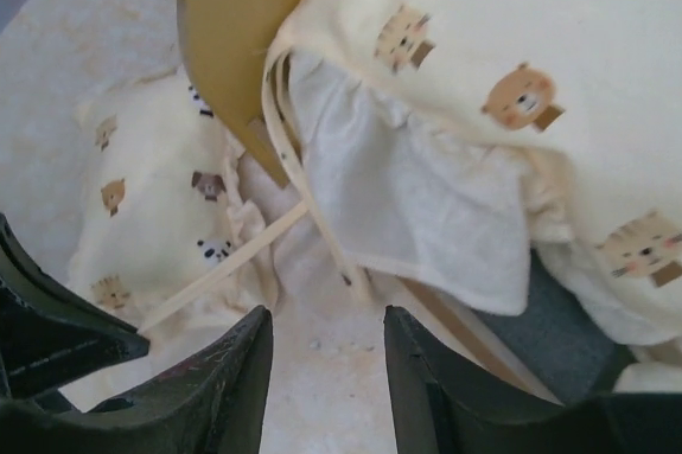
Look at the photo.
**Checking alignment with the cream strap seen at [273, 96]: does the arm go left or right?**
left

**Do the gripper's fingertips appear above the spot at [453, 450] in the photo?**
yep

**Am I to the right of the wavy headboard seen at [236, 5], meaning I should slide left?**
yep

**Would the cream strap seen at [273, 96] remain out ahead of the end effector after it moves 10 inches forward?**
nope

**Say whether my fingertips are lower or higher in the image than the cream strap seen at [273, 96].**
lower

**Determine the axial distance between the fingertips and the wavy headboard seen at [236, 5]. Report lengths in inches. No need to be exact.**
7 inches

